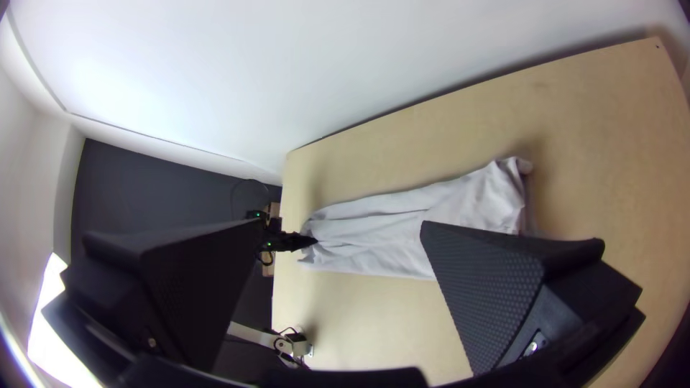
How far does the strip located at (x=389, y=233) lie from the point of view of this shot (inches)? 19.6 in
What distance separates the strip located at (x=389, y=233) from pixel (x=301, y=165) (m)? 0.467 m
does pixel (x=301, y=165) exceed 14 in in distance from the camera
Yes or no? Yes
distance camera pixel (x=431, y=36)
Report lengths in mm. 356 mm
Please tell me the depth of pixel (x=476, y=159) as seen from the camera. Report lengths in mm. 381 mm
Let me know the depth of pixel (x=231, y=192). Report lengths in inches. 69.4 in
